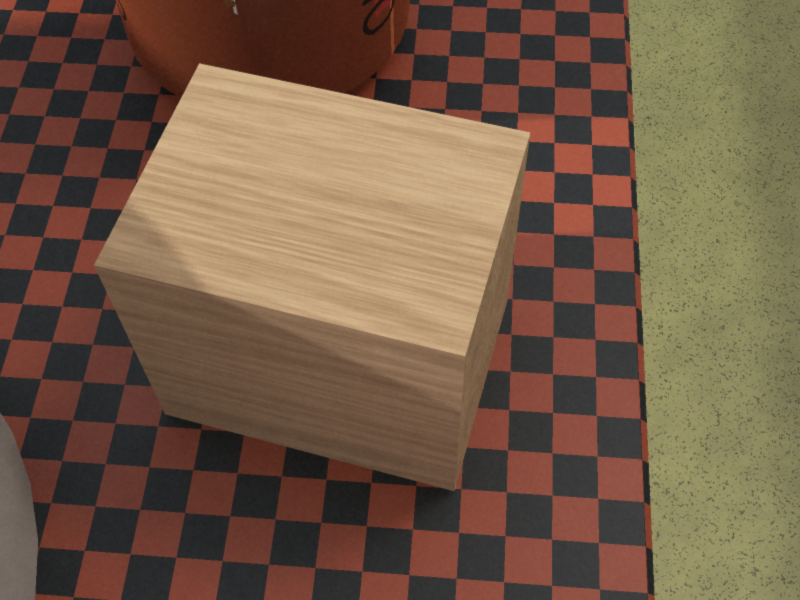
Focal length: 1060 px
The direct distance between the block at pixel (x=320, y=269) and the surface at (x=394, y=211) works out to 1.9 cm.
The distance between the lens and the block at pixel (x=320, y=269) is 19.7 cm.
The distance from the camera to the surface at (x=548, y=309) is 26.7 cm.
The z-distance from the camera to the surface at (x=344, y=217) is 20.3 cm.
